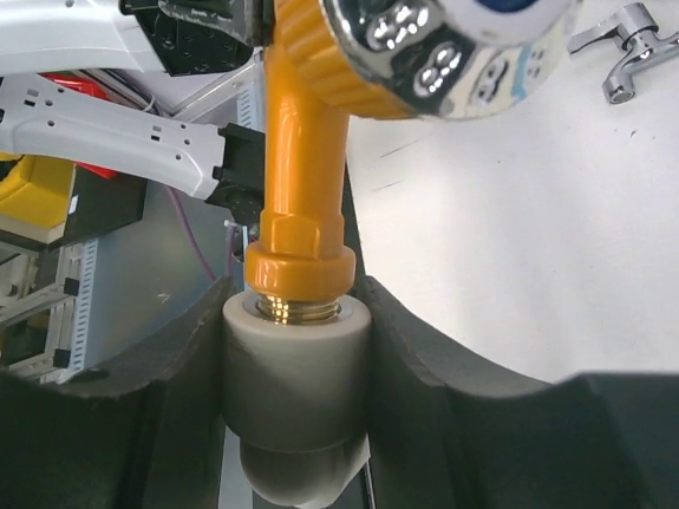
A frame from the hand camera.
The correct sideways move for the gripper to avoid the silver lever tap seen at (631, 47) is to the left.
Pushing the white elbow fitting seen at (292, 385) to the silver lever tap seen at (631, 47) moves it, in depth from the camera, farther
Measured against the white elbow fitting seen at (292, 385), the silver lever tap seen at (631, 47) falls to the right in the image.
